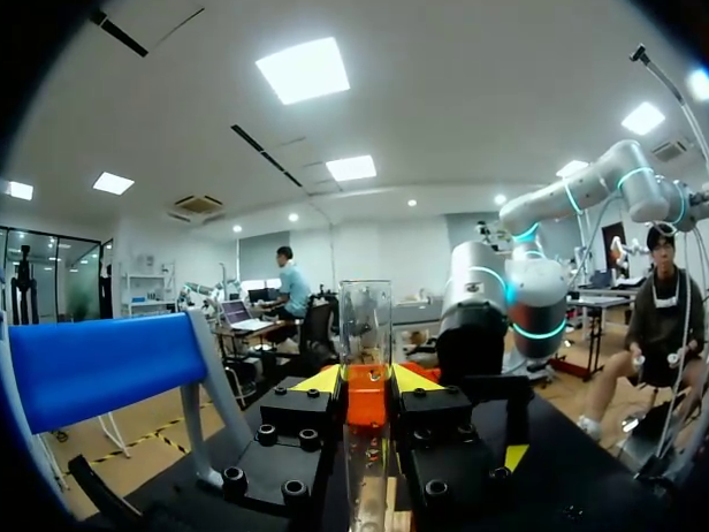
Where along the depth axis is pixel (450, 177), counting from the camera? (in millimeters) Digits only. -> 3555
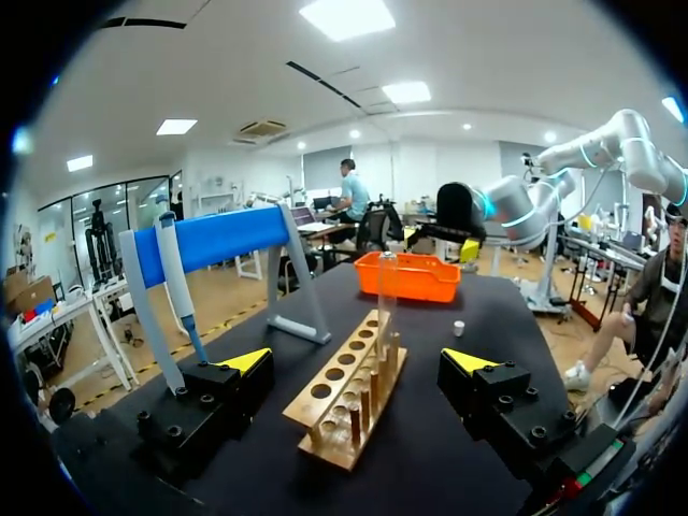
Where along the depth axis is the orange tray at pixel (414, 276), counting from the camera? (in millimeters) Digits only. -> 577
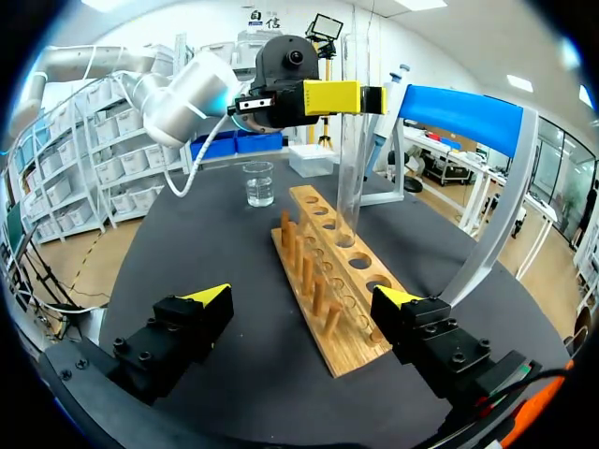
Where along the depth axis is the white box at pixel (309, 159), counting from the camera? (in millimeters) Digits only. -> 530
